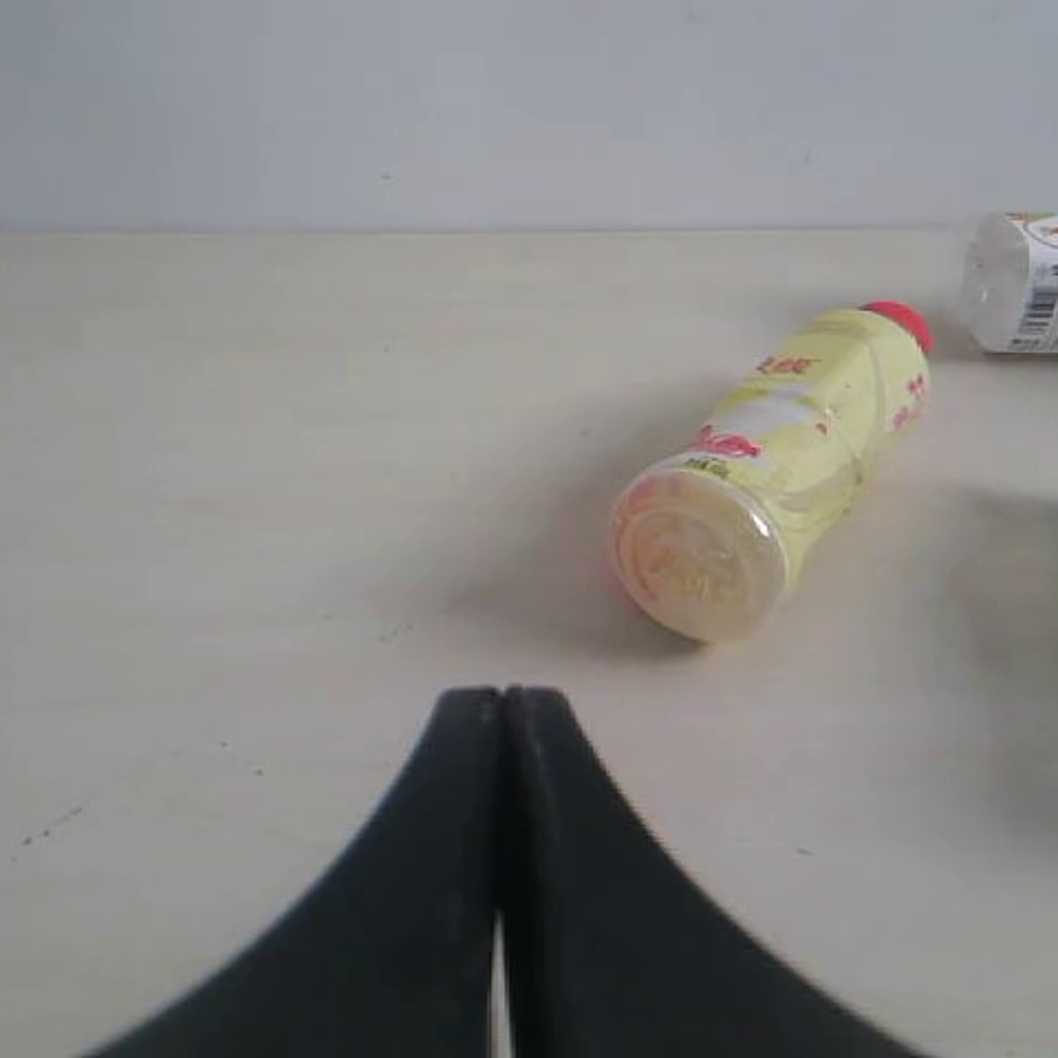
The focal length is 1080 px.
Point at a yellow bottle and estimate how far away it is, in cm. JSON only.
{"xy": [717, 523], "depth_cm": 32.5}
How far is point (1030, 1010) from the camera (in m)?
0.269
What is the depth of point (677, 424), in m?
0.490
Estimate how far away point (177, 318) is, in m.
0.563
